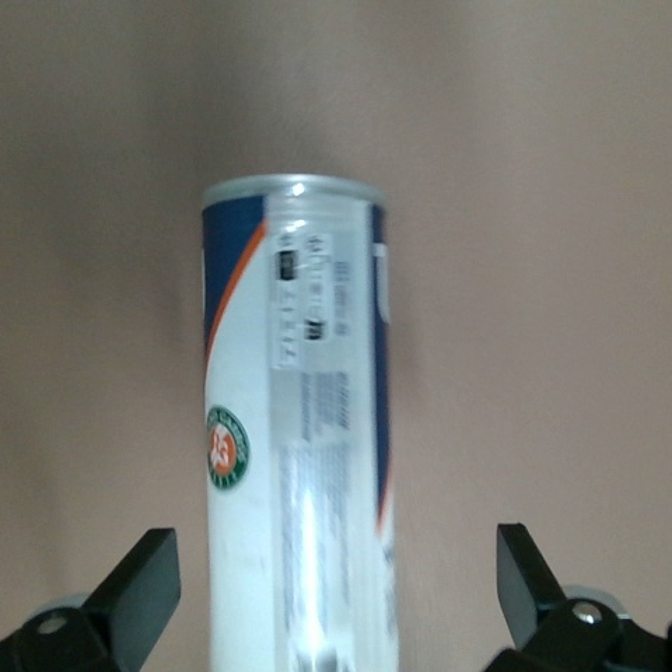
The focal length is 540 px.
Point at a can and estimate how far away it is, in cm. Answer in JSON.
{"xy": [294, 248], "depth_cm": 17.1}
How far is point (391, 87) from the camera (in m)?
0.267
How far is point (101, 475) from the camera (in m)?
0.250
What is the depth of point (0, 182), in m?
0.244
